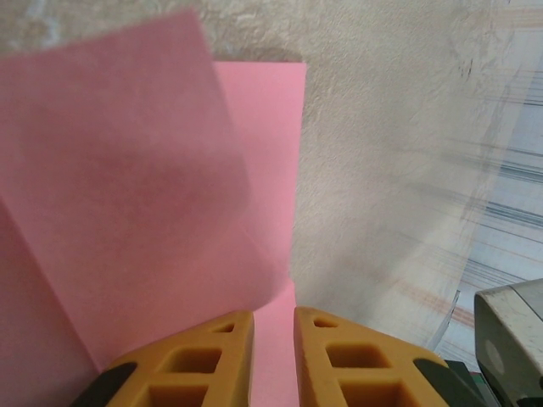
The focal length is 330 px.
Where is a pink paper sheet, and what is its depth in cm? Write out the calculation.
Position in the image: (146, 237)
Endpoints: (151, 340), (152, 22)
Apparent size = √((152 - 151)² + (340 - 22)²) = 318 px
Physical size ≈ 6.2 cm
Depth = focal length · physical size / apparent size = 330 · 6.2 / 318 = 6.4 cm
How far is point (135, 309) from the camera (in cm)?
6.6
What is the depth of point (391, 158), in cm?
14.5
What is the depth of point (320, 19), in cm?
8.0
